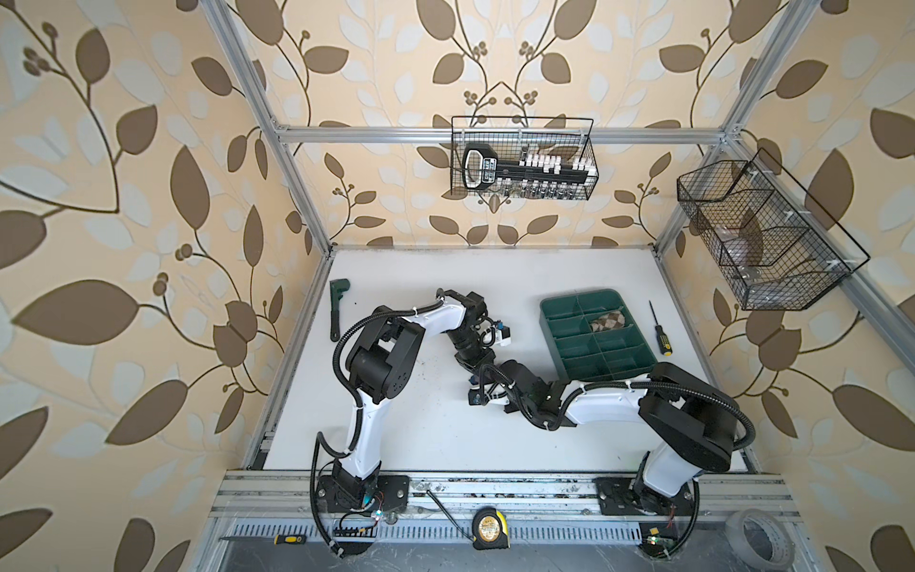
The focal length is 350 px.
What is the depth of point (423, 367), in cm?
94.4
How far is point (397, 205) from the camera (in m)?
1.13
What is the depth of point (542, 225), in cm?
118.7
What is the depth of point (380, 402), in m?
0.56
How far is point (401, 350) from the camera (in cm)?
54.9
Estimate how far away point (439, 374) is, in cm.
93.1
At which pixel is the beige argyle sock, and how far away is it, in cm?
(614, 319), 96.0 cm
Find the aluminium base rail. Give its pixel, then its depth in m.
(444, 509), 0.732 m
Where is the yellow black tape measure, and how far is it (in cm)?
(488, 523), 69.1 cm
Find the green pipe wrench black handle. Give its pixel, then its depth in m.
(337, 285), 1.107 m
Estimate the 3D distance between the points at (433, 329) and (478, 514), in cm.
39.5
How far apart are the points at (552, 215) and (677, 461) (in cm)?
82.1
